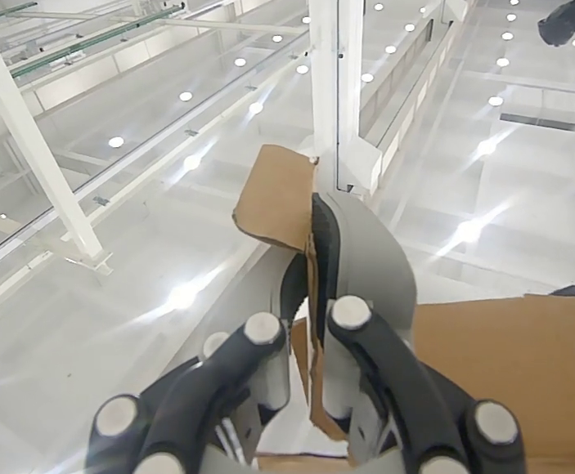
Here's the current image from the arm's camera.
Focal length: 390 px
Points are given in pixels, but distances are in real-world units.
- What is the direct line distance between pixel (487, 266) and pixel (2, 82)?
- 205.4 in
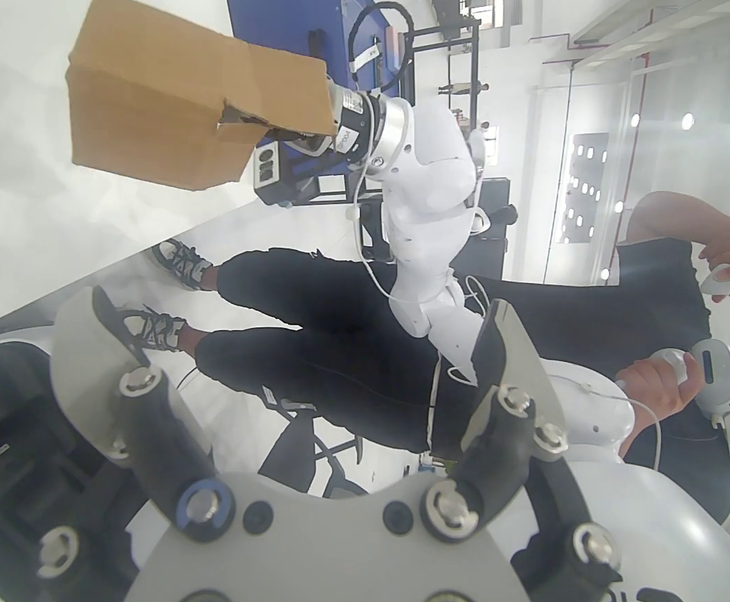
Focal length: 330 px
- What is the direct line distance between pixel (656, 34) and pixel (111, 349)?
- 300.8 in
